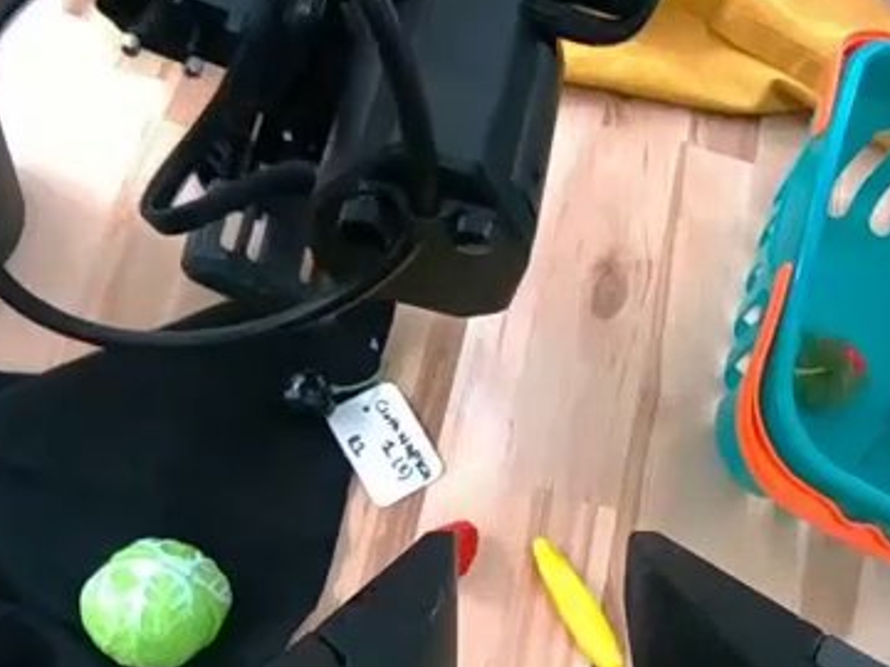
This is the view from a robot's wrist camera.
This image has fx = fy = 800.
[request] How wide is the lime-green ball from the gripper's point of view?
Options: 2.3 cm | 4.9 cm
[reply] 4.9 cm
